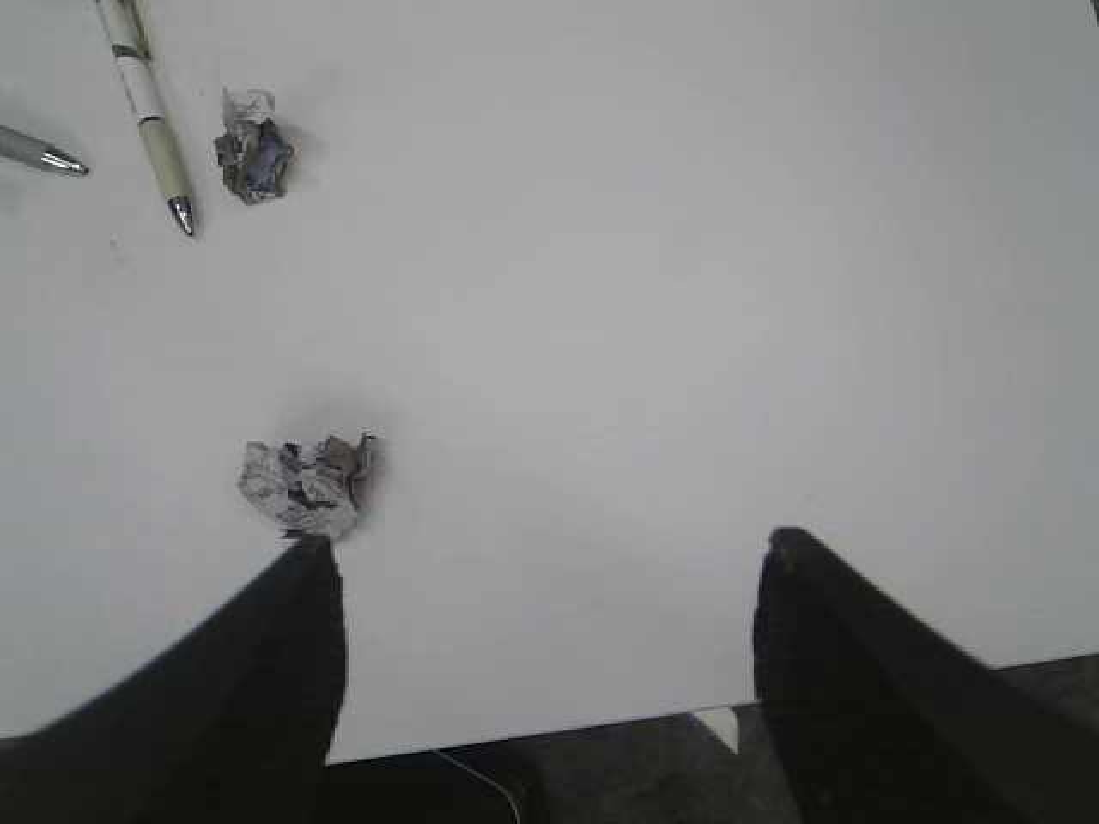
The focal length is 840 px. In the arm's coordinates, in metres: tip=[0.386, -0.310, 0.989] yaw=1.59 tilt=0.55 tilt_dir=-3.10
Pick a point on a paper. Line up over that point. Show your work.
Paper: at (311, 490)
Going straight down, the gripper lands at: (544, 511)
Error right in the image ≈ -0.086 m
Error up in the image ≈ 0.010 m
Image right, in the arm's axes = (cos(yaw), sin(yaw)) = (cos(1.59), sin(1.59)) = (-0.019, 1.000)
Image up, in the arm's axes = (-sin(yaw), cos(yaw)) = (-1.000, -0.019)
Move = error right × image right + error up × image up = -0.086 × (-0.019, 1.000) + 0.010 × (-1.000, -0.019) = (-0.008, -0.086) m
New position = tip + move = (0.386, -0.310) + (-0.008, -0.086) = (0.378, -0.396) m
Length of the move = √((-0.008)² + (-0.086)²) = 0.086 m
Lined up already (within 0.02 m)? 0.086 ≥ 0.02, so no
